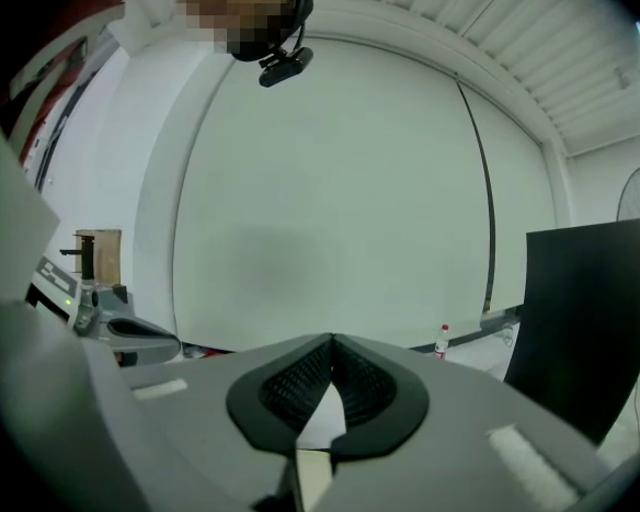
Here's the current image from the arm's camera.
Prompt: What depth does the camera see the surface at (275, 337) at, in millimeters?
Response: 641 mm.

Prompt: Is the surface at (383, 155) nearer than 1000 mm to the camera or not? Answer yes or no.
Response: Yes.

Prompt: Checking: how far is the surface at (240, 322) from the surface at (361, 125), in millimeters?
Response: 1052 mm.

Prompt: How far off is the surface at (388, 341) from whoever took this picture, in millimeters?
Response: 676 mm.

